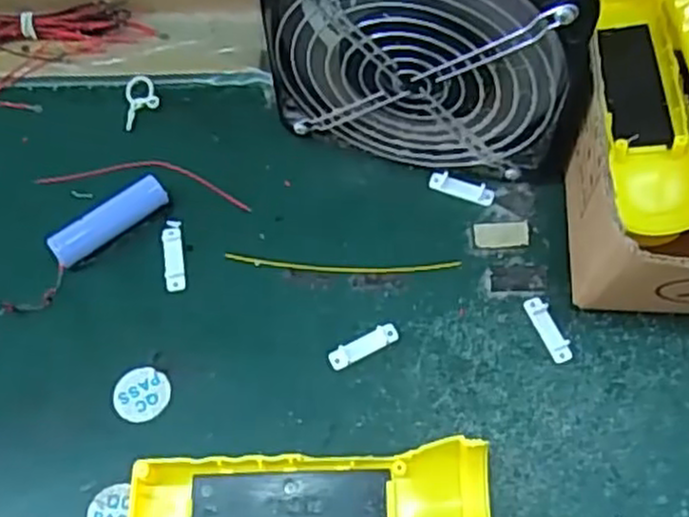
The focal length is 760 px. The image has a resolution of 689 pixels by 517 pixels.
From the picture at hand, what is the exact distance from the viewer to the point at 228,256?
0.418 m

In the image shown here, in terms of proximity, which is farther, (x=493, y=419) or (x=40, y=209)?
(x=40, y=209)

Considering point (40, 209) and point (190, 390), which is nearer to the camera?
point (190, 390)

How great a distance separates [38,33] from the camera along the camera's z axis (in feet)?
1.570

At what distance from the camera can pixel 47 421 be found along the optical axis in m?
0.382

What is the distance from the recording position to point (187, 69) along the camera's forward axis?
0.475 meters

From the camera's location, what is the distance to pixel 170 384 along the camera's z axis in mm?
390

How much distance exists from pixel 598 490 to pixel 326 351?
0.150 m

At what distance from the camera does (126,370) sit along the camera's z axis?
1.285 ft

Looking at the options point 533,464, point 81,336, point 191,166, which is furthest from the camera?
point 191,166

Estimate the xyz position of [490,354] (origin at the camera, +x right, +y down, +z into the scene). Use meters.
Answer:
(0.076, 0.050, 0.390)

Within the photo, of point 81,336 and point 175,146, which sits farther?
point 175,146

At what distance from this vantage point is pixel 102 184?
0.442 m

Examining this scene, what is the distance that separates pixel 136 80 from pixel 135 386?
0.633 feet

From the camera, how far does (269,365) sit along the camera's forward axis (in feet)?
1.282

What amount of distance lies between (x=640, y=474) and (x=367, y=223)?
0.191 metres

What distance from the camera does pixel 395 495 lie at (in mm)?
349

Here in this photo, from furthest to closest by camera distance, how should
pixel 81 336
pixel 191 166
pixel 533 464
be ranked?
pixel 191 166 → pixel 81 336 → pixel 533 464

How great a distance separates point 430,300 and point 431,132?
90 mm

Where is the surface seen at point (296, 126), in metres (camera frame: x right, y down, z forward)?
(-0.027, -0.076, 0.436)

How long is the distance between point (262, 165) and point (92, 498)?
0.199m

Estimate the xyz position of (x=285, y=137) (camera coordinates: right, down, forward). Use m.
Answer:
(-0.035, -0.072, 0.452)

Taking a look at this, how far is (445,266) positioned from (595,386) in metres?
0.100
